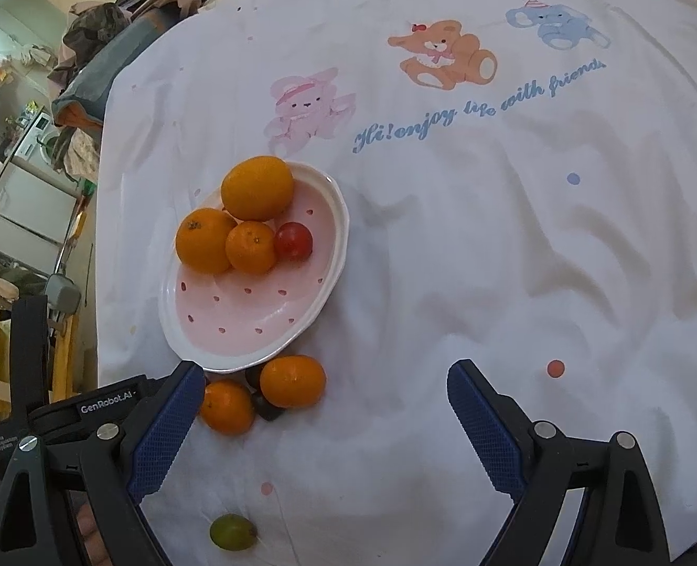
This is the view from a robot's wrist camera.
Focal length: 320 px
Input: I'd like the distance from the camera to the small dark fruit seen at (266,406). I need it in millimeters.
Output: 214 mm
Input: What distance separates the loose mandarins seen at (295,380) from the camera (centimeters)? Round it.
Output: 19 cm
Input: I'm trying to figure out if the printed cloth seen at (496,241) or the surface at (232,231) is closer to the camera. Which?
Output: The printed cloth seen at (496,241)
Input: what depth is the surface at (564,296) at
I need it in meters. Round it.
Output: 0.17 m
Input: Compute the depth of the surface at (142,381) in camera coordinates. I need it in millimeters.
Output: 157 mm
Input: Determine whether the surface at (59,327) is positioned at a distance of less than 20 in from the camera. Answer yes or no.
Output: No
